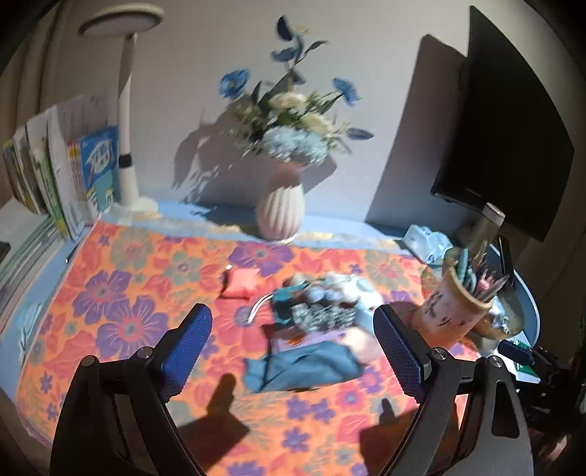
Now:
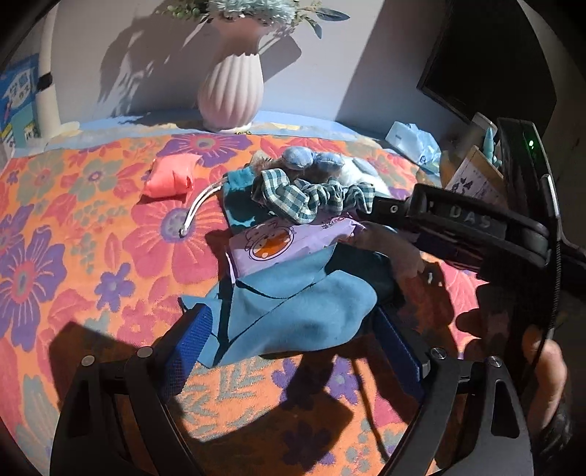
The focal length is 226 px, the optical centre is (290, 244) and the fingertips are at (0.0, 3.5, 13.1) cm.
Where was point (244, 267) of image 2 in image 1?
[279, 348]
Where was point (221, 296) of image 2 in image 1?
[265, 359]
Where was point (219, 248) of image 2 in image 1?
[268, 336]
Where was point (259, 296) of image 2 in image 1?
[284, 362]
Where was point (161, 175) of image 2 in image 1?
[235, 286]
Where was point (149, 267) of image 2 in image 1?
[227, 339]
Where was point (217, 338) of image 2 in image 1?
[262, 380]
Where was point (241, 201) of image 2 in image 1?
[284, 307]
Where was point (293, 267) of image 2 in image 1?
[304, 353]
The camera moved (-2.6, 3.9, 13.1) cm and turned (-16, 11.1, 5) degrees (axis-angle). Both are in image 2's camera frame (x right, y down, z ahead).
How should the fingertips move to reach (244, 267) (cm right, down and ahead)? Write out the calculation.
In image 1: (279, 348)
Lens distortion: too large to triangulate
Depth ≈ 12.3 cm
Right of the camera = (x − centre x) × depth ÷ focal length = (244 − 290) × 12.3 ÷ 226 = -2.5 cm
Down from the camera = (y − centre y) × depth ÷ focal length = (267 − 244) × 12.3 ÷ 226 = 1.3 cm
From the fingertips = (right, down, depth) − fingertips = (-2.5, 1.3, 12.3) − (0.0, 3.5, 13.1) = (-2.5, -2.2, -0.8) cm
Between the fingers? no
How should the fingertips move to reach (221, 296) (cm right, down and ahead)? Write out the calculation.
In image 1: (265, 359)
Lens distortion: too large to triangulate
Depth ≈ 13.1 cm
Right of the camera ≈ -4.3 cm
Down from the camera ≈ 3.1 cm
From the fingertips = (right, down, depth) − fingertips = (-4.3, 3.1, 13.1) − (0.0, 3.5, 13.1) = (-4.3, -0.4, 0.0) cm
Between the fingers? maybe
